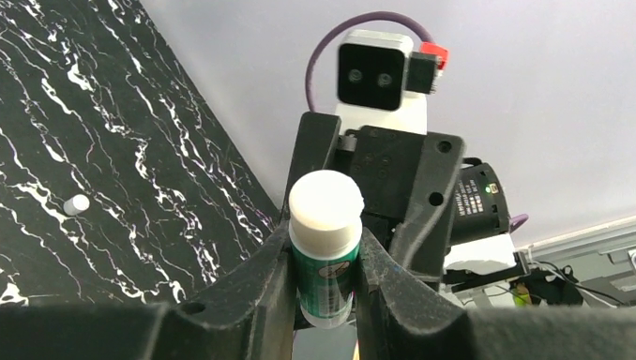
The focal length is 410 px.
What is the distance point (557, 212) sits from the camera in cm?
79.9

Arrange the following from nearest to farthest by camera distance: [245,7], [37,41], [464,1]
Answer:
[37,41] < [464,1] < [245,7]

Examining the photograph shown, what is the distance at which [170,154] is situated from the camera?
68.0 centimetres

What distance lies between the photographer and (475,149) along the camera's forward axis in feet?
2.532

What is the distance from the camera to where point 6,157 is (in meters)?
0.457

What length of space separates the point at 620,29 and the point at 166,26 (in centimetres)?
78.5

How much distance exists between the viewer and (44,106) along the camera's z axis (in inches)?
20.38

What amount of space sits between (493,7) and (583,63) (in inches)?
6.96

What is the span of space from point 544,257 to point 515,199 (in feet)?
0.488

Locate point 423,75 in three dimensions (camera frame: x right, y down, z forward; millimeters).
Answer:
(62, -61, 234)

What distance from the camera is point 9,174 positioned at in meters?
0.455

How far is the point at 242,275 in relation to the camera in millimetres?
92

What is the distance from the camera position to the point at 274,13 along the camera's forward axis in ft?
2.435

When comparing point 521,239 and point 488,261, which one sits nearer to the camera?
point 488,261

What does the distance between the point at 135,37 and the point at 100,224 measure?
35.5 cm

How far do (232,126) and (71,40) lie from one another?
1.082ft

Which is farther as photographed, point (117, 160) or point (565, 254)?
point (565, 254)

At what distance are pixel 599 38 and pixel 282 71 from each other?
0.545 meters

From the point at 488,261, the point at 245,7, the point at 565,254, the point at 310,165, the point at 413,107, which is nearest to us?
the point at 310,165

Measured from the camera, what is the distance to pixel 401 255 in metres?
0.174

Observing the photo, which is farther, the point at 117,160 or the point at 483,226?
the point at 117,160

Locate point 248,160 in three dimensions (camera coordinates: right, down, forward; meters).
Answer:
(-0.148, -0.041, 0.875)

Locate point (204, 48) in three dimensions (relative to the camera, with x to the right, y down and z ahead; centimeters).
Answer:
(-22.4, -26.0, 80.5)
